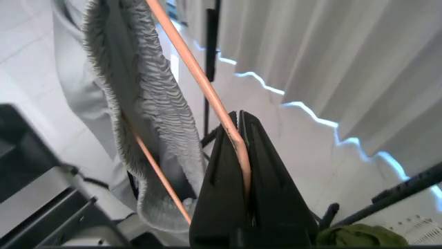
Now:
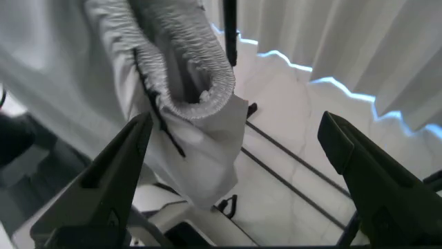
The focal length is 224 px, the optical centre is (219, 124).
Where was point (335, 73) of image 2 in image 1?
[304, 99]
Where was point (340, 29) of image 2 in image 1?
[310, 59]
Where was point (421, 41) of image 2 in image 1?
[375, 78]
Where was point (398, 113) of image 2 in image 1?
[357, 139]
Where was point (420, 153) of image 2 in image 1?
[373, 177]
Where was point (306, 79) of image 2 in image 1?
[279, 101]
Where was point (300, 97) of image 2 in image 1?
[271, 117]
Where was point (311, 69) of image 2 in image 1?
[283, 93]
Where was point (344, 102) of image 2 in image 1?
[311, 125]
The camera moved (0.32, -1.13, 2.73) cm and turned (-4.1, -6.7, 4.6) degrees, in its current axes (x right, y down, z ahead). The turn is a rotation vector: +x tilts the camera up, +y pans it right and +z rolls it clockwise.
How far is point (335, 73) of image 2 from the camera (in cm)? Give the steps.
In image 1: (304, 99)
Lens distortion: small
With the camera's turn undone = (304, 99) rotated by (4.1, 6.7, -4.6) degrees = (334, 72)
Parallax in x = 334 - 335 = -1 px, too small to triangulate
Depth ≈ 132.9 cm
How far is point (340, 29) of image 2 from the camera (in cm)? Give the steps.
In image 1: (310, 59)
Lens distortion: small
With the camera's turn undone = (310, 59) rotated by (4.1, 6.7, -4.6) degrees = (338, 28)
Parallax in x = 338 - 340 = -2 px, too small to triangulate
Depth ≈ 112.2 cm
